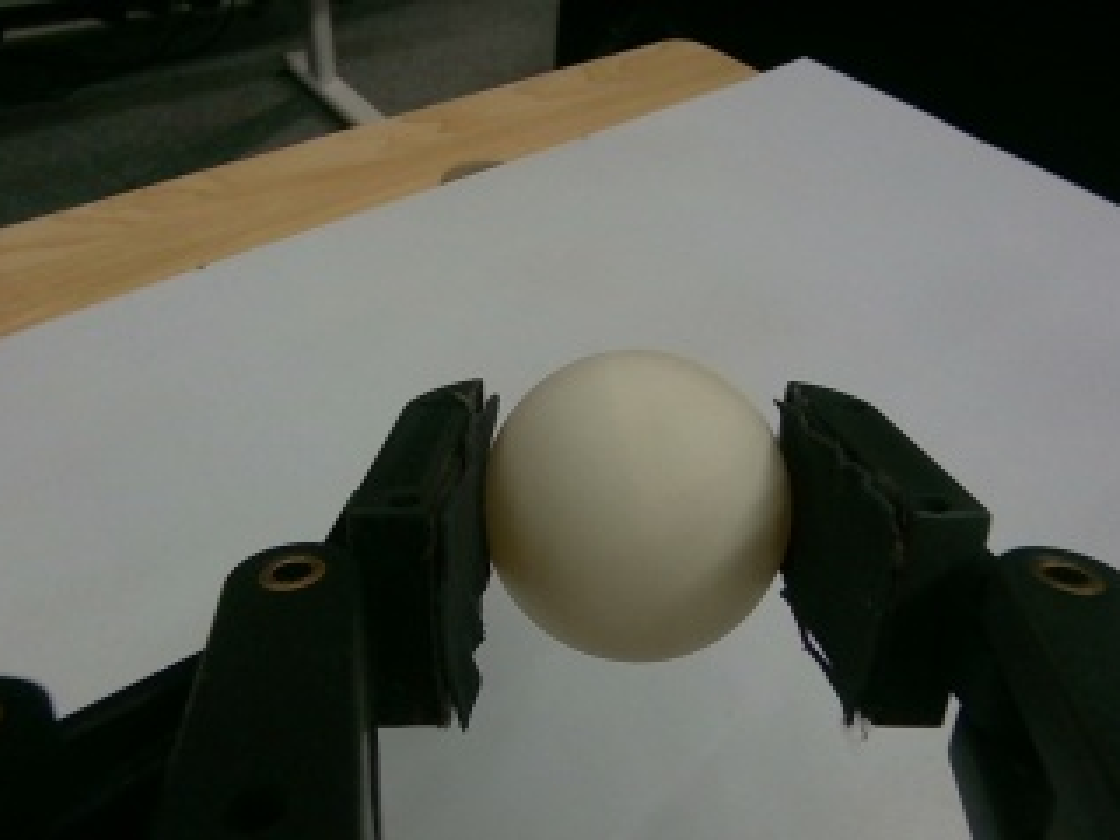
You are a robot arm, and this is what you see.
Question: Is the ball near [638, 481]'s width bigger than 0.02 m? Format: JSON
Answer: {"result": true}

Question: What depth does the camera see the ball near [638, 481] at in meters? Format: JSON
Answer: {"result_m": 0.084}

